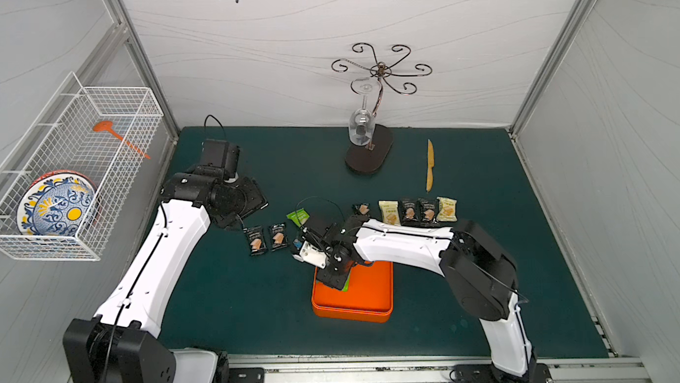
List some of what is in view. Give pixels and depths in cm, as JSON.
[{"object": "yellow wooden knife", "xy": [430, 156], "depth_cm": 116.5}, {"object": "black scrolled glass stand", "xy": [367, 159], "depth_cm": 115.5}]
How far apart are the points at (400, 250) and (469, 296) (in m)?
0.120
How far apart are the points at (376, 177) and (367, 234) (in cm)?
49.0
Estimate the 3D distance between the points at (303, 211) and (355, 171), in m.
0.213
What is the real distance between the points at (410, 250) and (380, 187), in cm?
54.3
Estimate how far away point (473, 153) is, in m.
1.176
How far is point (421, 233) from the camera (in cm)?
57.7
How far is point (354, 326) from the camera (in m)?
0.825
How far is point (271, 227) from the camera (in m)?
0.979
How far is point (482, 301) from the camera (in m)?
0.498
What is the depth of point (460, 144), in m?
1.201
